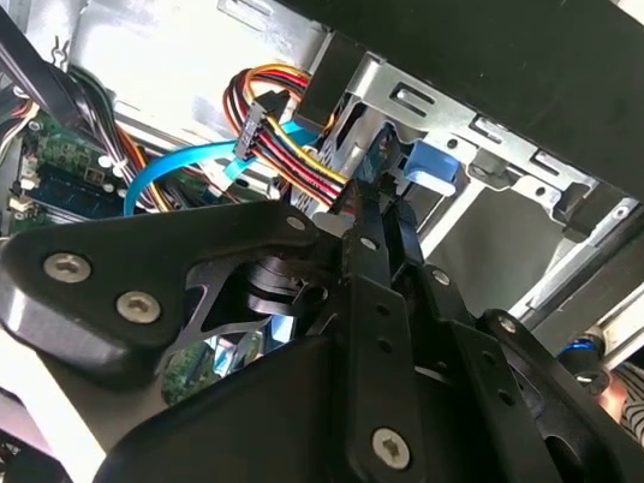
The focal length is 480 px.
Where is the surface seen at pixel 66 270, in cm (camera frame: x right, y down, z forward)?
(-3.8, 0.4, 7.2)

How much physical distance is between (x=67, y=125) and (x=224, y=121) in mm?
110

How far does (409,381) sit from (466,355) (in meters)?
0.020

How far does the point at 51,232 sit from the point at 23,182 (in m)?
0.253

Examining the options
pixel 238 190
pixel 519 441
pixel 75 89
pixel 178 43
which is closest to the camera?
pixel 519 441

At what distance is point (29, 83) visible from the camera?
16.7 centimetres

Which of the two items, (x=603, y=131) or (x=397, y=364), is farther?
(x=603, y=131)

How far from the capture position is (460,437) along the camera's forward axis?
0.079 m

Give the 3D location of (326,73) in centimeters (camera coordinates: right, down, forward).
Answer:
(0.1, -4.2, 12.1)

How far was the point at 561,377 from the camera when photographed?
10.4 cm

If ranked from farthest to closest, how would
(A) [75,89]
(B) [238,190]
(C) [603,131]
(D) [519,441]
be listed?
(B) [238,190] → (A) [75,89] → (C) [603,131] → (D) [519,441]

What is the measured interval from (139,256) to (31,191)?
0.831 feet

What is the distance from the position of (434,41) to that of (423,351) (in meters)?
0.072

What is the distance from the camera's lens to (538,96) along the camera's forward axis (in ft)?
0.387

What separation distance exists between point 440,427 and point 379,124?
10.4 centimetres

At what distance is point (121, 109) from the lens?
30.1 cm

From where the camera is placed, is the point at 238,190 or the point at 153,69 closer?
the point at 153,69

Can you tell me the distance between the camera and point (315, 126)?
12.7 centimetres

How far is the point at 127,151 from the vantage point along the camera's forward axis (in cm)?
24.1

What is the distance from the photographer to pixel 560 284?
0.537 ft

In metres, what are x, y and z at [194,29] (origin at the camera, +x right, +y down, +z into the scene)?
(-0.073, -0.121, 0.273)

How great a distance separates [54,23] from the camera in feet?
0.703

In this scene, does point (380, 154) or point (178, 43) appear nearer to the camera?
point (380, 154)
